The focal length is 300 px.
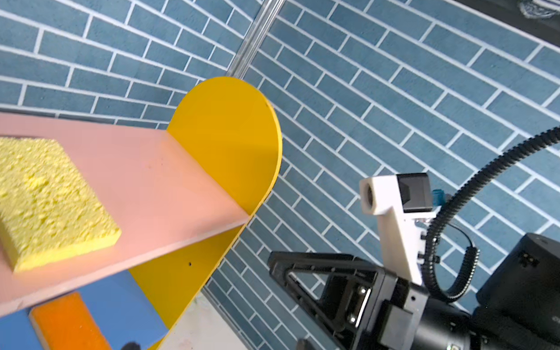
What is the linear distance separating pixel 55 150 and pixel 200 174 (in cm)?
20.9

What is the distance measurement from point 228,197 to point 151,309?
0.265m

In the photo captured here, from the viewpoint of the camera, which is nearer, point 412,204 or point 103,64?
point 412,204

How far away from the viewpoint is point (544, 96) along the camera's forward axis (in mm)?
608

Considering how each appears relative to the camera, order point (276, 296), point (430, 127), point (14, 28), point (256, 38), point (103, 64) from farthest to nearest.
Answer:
1. point (276, 296)
2. point (256, 38)
3. point (430, 127)
4. point (103, 64)
5. point (14, 28)

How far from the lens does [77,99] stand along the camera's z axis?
0.463m

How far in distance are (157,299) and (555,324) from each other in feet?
1.629

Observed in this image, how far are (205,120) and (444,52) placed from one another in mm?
479

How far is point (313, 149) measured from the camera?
754 mm

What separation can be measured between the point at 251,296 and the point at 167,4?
70.4cm

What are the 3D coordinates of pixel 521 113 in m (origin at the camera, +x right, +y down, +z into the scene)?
(0.396, -0.097, 0.619)

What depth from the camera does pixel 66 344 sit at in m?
0.353

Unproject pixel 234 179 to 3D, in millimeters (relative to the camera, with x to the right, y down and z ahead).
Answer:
(-70, 7, 435)

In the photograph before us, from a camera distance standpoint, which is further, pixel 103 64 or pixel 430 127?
pixel 430 127

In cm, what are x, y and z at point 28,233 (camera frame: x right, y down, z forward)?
(-16.4, 3.6, 16.6)

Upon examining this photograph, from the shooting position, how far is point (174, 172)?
386 mm

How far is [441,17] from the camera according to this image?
0.649 metres

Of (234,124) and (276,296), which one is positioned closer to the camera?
(234,124)

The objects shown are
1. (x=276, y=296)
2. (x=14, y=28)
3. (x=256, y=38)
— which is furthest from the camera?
(x=276, y=296)

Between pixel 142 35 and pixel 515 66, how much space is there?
64.8cm

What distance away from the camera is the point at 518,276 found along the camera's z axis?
9.75 inches

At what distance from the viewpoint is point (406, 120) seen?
0.682 meters

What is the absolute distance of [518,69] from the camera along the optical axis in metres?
0.616
